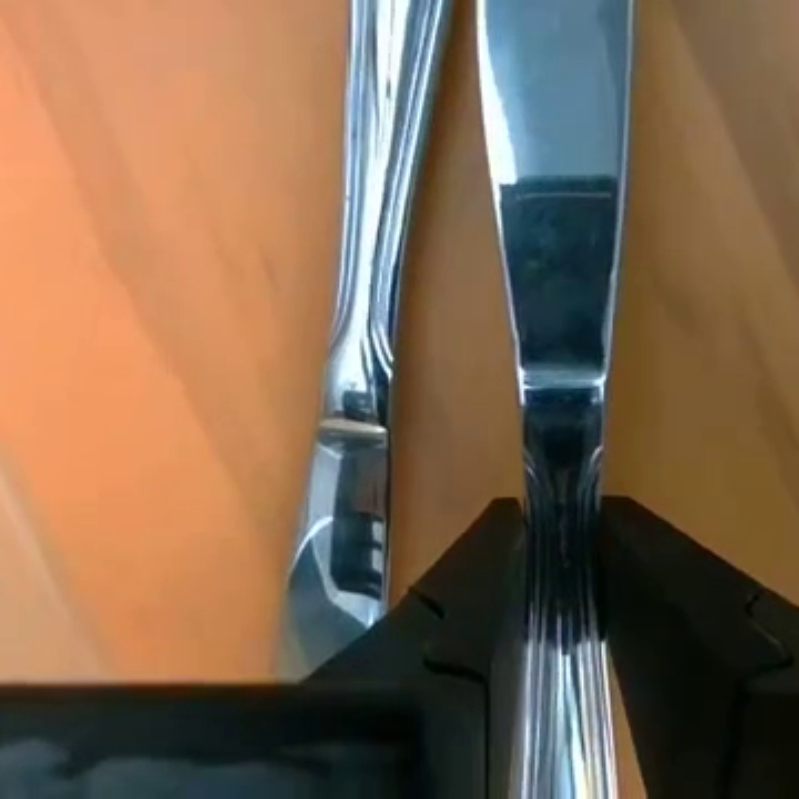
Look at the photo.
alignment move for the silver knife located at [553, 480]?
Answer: 3 mm to the left / 9 mm up.
